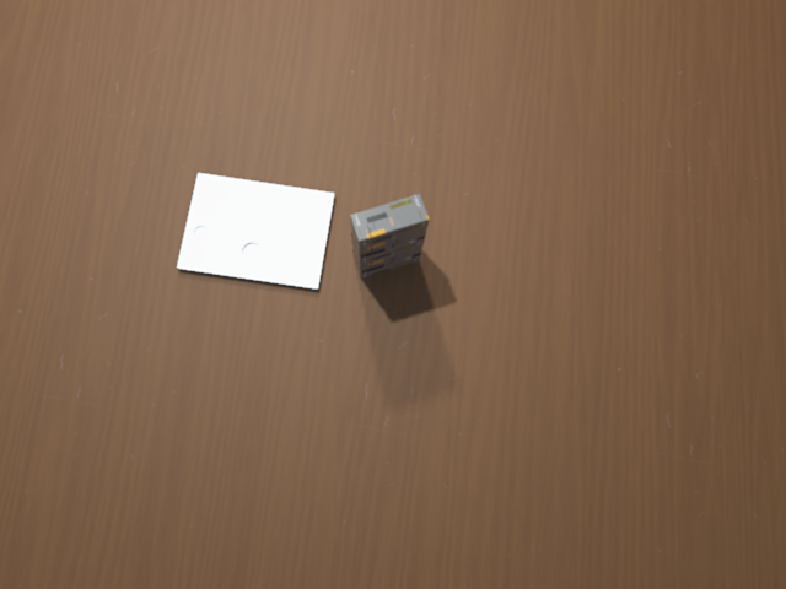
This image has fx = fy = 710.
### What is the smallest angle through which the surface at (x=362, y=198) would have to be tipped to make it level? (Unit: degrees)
0 degrees

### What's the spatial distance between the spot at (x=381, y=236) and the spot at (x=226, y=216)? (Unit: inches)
9.2 inches

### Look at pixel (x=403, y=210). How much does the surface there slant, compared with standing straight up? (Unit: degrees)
90 degrees

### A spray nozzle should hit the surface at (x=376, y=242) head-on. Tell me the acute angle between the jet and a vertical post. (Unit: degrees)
89 degrees

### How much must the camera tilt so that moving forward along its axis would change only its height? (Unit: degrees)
14 degrees

